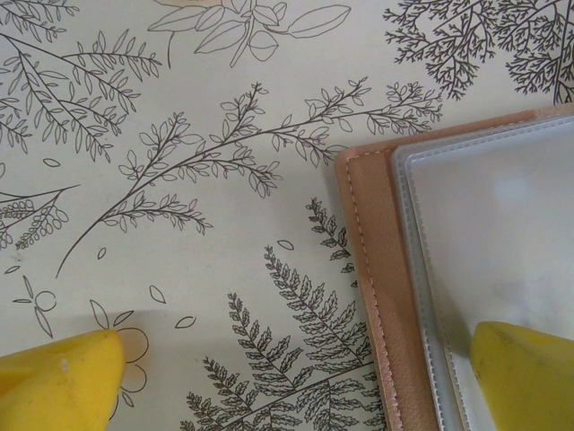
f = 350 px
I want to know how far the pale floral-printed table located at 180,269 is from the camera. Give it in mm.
108mm

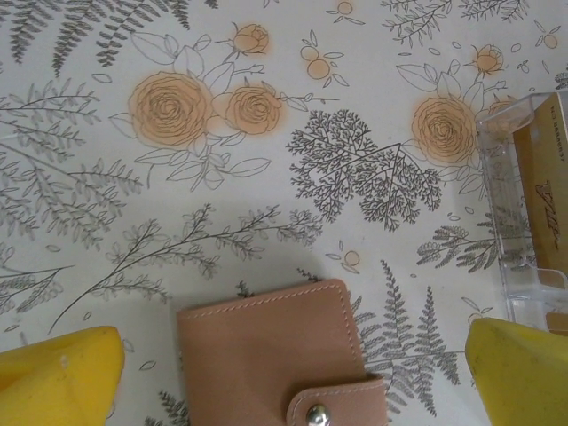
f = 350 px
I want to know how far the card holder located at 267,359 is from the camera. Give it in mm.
142mm

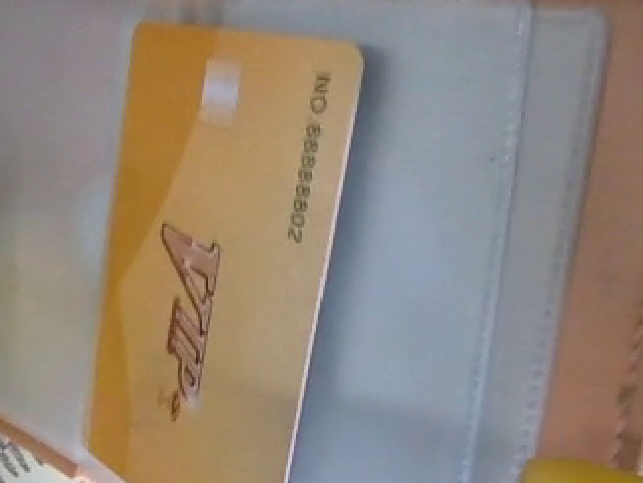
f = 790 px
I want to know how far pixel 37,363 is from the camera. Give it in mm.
172mm

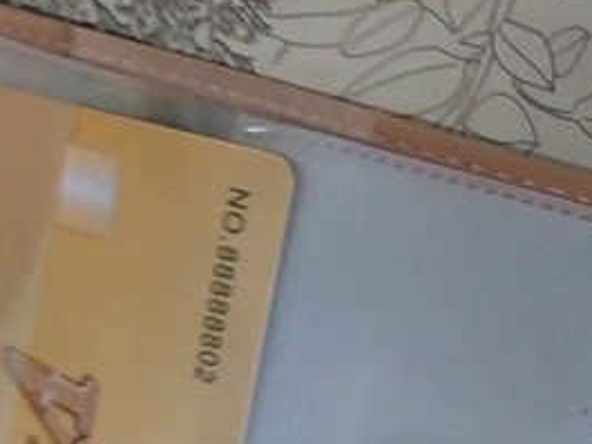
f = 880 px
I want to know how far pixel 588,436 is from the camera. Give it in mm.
104mm

